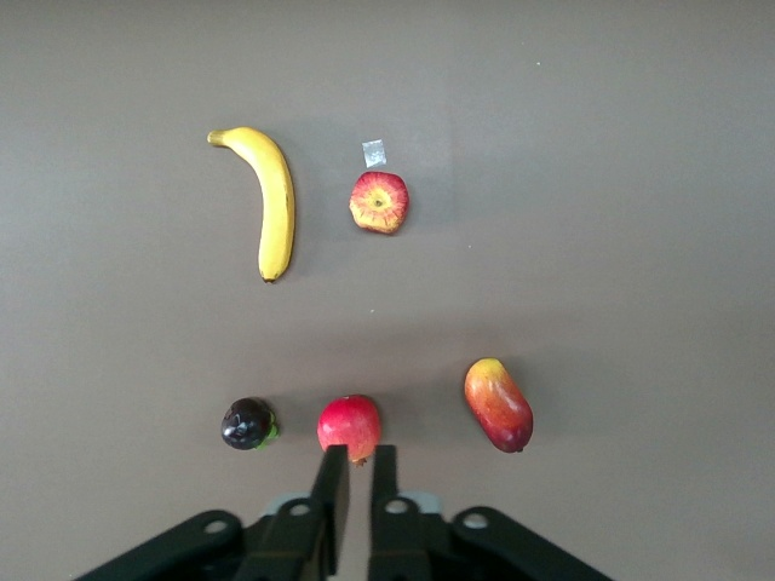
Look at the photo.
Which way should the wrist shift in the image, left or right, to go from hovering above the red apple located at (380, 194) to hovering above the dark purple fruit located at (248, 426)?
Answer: Left.
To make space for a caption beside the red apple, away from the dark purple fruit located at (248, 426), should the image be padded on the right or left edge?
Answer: Right.
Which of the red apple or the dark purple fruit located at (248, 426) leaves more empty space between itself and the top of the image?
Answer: The dark purple fruit.
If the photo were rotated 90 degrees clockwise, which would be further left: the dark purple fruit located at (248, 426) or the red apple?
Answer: The dark purple fruit.
